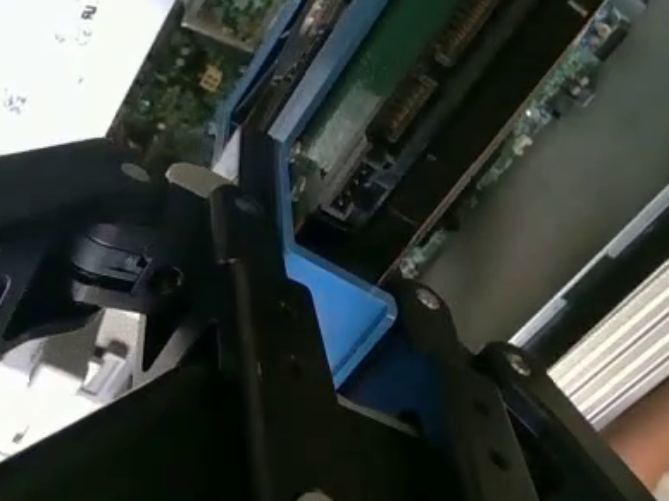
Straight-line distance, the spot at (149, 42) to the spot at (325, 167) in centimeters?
About 16.5 cm.

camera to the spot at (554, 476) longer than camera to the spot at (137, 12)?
No.

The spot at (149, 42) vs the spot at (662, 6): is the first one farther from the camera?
No.

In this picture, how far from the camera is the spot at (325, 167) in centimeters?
About 14.6 cm.

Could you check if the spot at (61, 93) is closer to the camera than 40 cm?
Yes.

